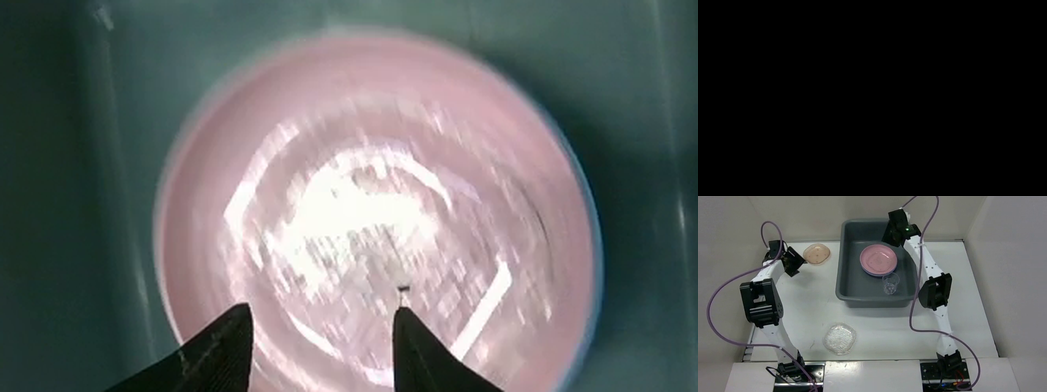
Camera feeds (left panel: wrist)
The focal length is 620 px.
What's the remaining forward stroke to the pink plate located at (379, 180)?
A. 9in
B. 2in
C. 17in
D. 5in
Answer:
D.
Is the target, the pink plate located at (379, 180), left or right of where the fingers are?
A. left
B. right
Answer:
B.
